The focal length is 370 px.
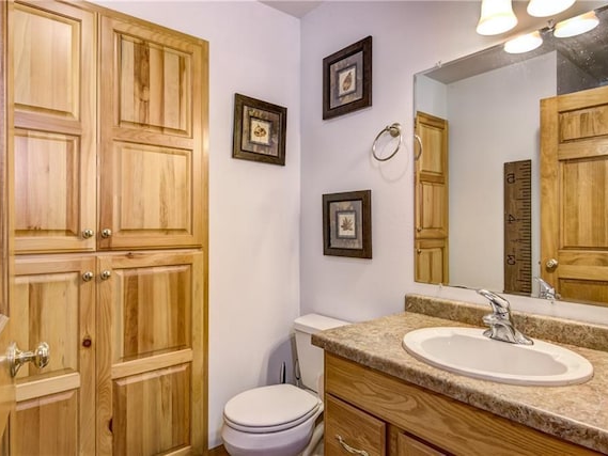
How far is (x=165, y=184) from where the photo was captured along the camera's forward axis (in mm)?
1633

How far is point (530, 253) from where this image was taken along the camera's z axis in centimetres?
125

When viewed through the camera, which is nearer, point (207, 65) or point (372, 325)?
point (372, 325)

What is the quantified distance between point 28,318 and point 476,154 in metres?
1.73

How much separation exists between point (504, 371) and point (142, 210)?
1454 millimetres

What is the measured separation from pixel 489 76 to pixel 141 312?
5.41 ft

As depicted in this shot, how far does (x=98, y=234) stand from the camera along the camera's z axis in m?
1.46

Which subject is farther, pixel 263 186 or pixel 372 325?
pixel 263 186

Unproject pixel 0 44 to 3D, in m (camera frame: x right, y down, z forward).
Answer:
(-0.52, -0.31, 0.64)

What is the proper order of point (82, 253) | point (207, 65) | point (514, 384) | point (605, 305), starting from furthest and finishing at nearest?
point (207, 65) > point (82, 253) > point (605, 305) > point (514, 384)

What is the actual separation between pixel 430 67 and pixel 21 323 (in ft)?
5.92

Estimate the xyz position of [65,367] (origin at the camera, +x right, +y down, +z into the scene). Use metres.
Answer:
(-0.88, 0.52, 1.37)

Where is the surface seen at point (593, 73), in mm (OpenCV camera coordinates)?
(874, -468, 1124)

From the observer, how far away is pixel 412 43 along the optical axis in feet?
5.22

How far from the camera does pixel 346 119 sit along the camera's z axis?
1881 millimetres

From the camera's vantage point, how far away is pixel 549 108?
1.21 metres

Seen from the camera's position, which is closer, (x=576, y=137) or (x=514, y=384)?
(x=514, y=384)

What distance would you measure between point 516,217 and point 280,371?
1.45 meters

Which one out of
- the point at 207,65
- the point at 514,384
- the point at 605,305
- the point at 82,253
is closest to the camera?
the point at 514,384

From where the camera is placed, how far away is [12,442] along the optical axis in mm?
1251

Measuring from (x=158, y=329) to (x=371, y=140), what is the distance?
128cm

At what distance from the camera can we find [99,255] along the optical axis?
146 centimetres

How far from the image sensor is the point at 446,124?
1.50m
